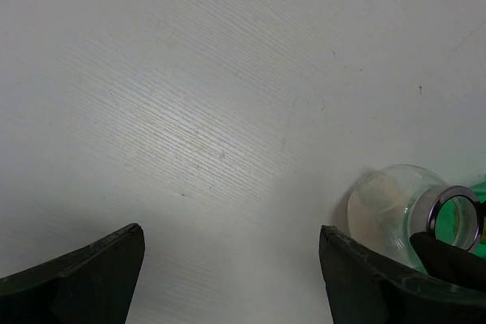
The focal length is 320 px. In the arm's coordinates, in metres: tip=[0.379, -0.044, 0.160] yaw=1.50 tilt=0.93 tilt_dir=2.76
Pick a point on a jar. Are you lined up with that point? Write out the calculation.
Jar: pixel (392, 209)
Spot straight below the gripper: (175, 212)
Gap right in the picture ~ 0.178 m
Gap up in the picture ~ 0.003 m
Picture right, in the arm's axes = (cos(yaw), sin(yaw)) = (cos(1.50), sin(1.50)) = (0.071, 0.997)
Picture up, in the arm's axes = (-sin(yaw), cos(yaw)) = (-0.997, 0.071)
Move = gap right * picture right + gap up * picture up = 0.178 * (0.071, 0.997) + 0.003 * (-0.997, 0.071) = (0.010, 0.178) m
Target = tip + move = (0.379, -0.044) + (0.010, 0.178) = (0.389, 0.134) m
Distance to move = sqrt(0.010**2 + 0.178**2) = 0.178 m
Lined up (within 0.02 m)? 0.178 >= 0.02, so no
